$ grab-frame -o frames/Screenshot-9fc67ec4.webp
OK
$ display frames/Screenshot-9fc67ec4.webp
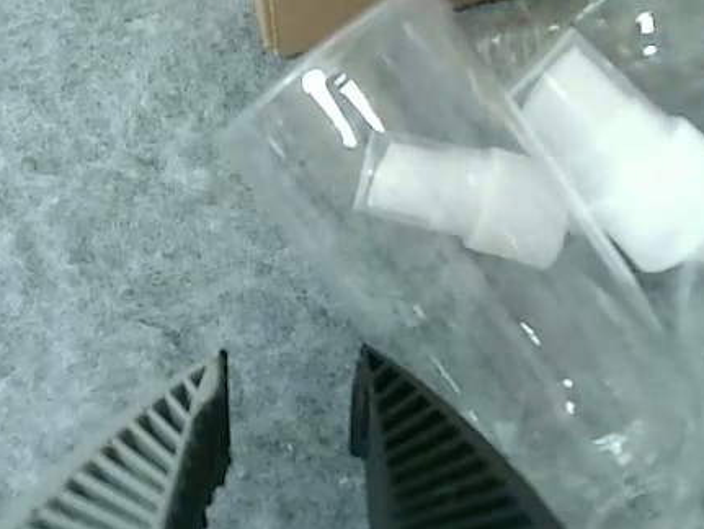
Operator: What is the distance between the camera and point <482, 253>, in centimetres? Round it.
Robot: 15cm.
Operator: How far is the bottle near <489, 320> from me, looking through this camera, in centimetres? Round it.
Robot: 15cm.
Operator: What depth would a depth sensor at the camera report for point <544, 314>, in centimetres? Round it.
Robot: 15cm.
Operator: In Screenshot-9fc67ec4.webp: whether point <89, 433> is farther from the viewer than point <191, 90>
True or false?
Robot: False.
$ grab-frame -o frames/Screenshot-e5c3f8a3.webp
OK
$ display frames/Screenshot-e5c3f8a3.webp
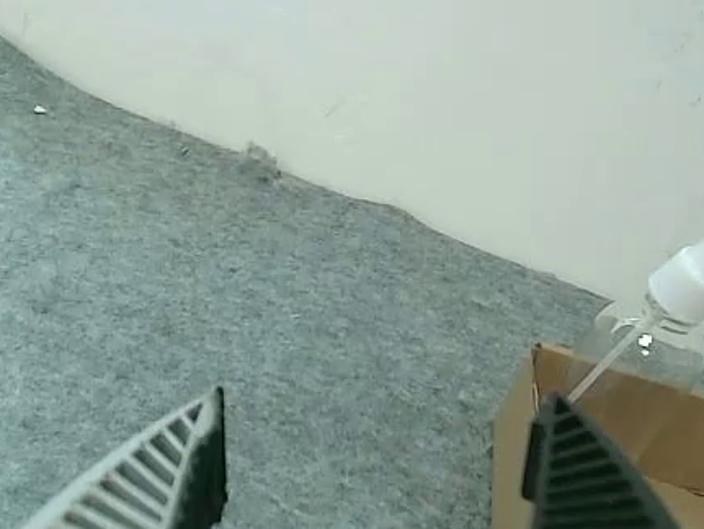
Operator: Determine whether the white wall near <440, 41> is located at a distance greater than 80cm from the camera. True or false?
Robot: False.
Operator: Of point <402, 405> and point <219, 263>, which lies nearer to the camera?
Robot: Point <402, 405>.
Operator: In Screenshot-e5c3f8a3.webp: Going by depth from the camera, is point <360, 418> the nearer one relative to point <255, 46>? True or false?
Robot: True.
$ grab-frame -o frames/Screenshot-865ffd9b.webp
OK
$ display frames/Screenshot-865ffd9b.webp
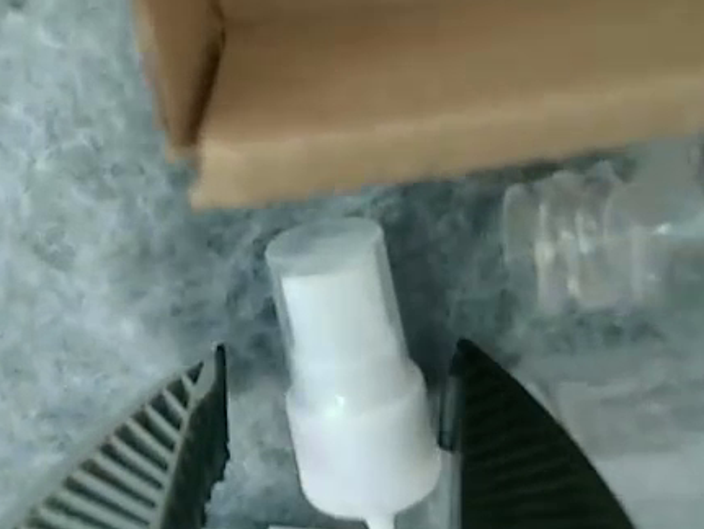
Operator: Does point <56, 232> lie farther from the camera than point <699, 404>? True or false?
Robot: False.
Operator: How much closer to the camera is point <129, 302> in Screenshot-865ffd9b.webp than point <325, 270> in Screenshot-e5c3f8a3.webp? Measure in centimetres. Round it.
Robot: 31cm.
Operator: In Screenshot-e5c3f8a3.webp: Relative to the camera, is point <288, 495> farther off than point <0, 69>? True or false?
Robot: False.
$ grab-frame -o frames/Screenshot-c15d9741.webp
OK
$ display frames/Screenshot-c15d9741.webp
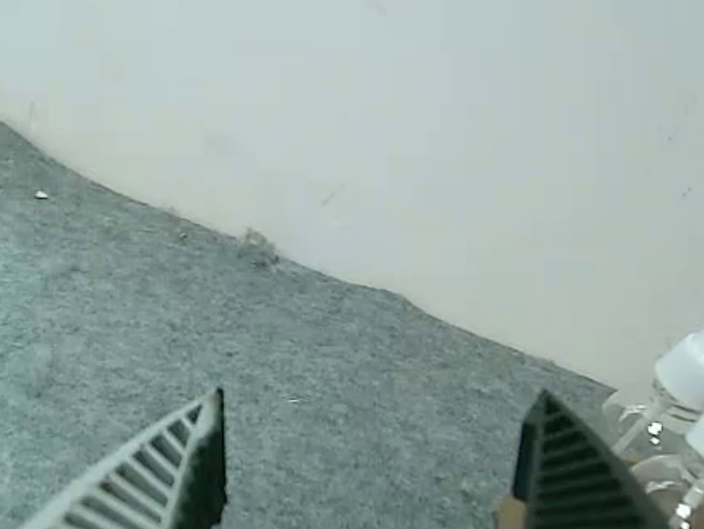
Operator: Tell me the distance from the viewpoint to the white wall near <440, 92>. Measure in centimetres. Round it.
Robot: 44cm.
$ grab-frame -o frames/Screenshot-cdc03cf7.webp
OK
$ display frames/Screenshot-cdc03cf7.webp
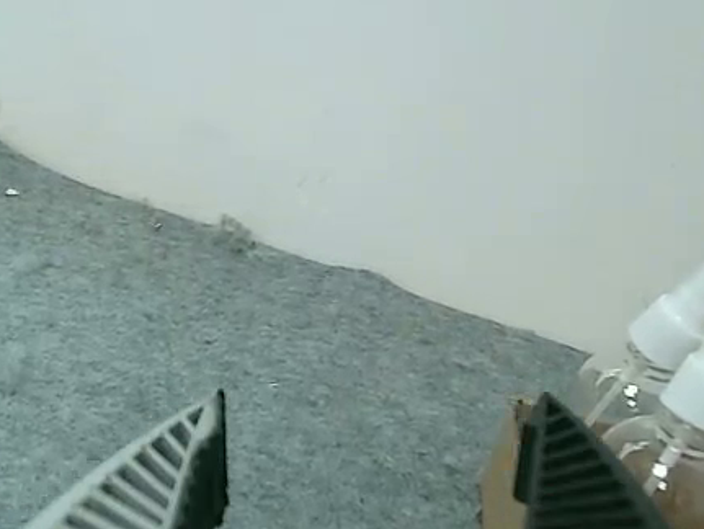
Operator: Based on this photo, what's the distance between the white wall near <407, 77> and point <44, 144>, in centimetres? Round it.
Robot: 27cm.
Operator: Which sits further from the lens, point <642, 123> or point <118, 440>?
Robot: Point <642, 123>.
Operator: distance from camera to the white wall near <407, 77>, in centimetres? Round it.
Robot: 44cm.
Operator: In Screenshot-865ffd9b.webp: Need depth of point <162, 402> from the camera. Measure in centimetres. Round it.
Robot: 11cm.
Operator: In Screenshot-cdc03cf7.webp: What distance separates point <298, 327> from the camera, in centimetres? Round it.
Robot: 42cm.
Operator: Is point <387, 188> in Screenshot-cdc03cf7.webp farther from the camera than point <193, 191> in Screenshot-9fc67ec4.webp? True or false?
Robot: True.
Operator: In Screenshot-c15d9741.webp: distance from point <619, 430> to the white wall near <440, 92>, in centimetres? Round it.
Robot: 24cm.
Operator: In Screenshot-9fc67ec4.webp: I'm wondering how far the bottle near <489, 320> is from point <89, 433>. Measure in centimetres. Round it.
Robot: 8cm.
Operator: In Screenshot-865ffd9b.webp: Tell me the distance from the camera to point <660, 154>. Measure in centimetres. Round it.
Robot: 12cm.
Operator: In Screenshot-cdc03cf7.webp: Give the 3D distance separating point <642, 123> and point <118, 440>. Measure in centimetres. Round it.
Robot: 32cm.
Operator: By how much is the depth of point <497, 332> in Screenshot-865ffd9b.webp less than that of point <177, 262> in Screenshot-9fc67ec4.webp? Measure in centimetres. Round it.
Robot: 3cm.
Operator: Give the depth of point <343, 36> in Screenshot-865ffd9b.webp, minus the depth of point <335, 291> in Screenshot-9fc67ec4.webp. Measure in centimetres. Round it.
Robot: -6cm.
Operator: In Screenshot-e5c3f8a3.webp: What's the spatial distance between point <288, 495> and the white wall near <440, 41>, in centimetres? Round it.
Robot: 29cm.
